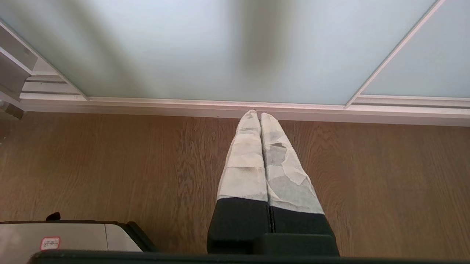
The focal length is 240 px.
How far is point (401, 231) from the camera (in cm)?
72.3
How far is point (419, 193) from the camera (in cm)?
77.2
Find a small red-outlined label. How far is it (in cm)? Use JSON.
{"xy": [51, 241], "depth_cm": 43.0}
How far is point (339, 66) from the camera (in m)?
0.58
